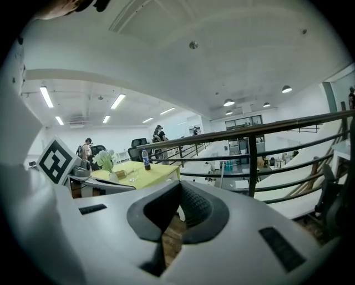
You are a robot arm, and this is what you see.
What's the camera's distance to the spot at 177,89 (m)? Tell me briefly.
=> 2.60 metres from the camera.
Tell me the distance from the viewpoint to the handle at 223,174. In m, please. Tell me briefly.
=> Looks like 0.72 metres.
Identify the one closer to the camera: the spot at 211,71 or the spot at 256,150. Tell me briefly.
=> The spot at 256,150 is the nearer one.
